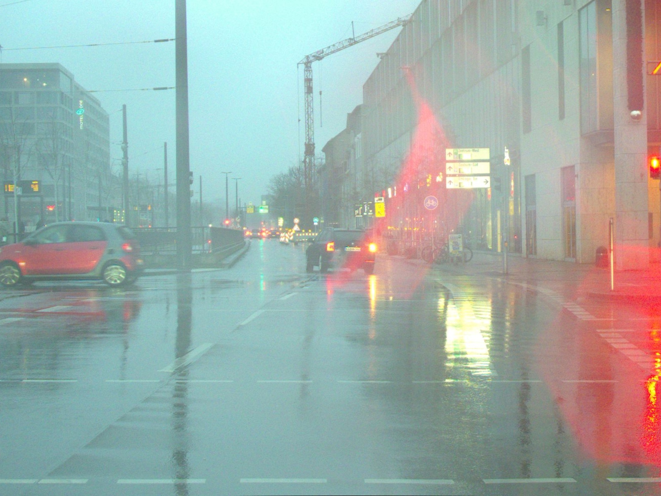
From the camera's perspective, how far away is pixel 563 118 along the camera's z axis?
55657mm

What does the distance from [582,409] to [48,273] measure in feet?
83.1

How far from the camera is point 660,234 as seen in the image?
44.9 metres

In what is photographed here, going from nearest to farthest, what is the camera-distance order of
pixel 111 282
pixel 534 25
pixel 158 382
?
pixel 158 382 → pixel 111 282 → pixel 534 25

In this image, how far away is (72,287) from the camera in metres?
33.1

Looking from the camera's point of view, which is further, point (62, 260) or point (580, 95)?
point (580, 95)

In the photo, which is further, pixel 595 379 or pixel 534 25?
pixel 534 25

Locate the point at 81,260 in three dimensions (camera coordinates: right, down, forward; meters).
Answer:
(-5.83, 0.28, 33.20)

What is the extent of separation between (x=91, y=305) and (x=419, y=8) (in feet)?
88.5

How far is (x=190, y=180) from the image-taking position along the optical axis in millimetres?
45618

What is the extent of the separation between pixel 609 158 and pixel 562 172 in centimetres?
534

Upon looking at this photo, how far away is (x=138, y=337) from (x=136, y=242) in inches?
87.3

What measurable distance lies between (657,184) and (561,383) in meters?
13.4

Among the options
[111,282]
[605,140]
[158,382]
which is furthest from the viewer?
[605,140]

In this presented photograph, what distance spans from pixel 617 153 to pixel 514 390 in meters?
11.0

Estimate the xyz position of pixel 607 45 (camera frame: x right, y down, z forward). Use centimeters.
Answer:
(946, -686, 4809)

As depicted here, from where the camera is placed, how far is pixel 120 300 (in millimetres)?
33147

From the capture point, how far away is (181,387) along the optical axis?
42.1ft

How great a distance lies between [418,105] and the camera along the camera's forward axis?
56.8 metres

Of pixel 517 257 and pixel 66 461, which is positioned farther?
pixel 517 257

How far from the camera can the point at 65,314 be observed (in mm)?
33169

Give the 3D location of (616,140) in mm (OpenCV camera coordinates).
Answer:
(11279, -4203, 55766)

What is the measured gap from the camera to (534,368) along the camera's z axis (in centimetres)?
5626
